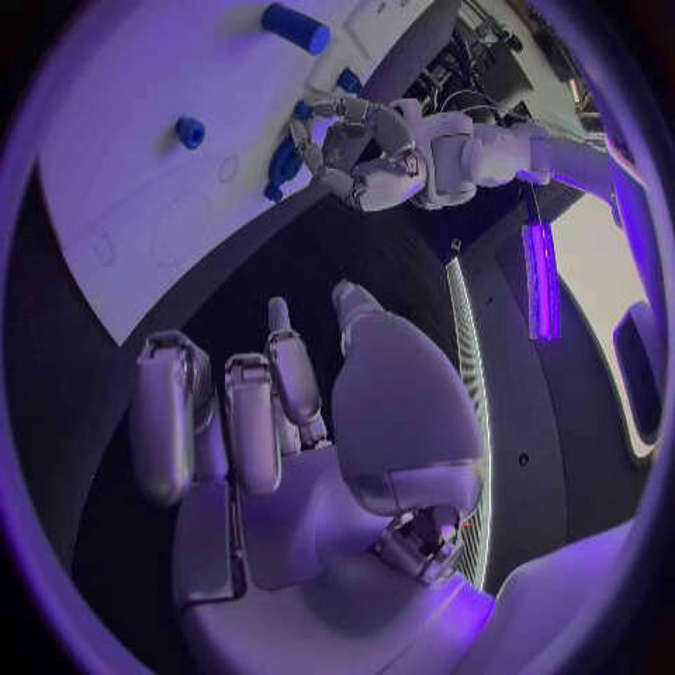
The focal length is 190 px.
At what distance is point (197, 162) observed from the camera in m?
0.097

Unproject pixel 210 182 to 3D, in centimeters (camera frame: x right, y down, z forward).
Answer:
(-10.7, -10.7, 12.3)

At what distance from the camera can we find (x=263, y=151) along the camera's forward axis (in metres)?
0.158

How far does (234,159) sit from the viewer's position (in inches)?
5.13

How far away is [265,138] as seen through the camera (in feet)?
0.473

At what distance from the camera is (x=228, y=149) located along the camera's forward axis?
0.380 ft

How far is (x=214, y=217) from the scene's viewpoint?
0.526ft

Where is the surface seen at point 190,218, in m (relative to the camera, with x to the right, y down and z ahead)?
(-0.128, -0.085, 0.129)

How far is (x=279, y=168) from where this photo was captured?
19.1cm

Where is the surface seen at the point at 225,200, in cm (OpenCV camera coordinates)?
(-11.3, -11.4, 16.0)

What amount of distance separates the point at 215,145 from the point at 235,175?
0.048 metres

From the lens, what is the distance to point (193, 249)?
0.517 feet

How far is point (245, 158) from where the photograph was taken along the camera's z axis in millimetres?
142
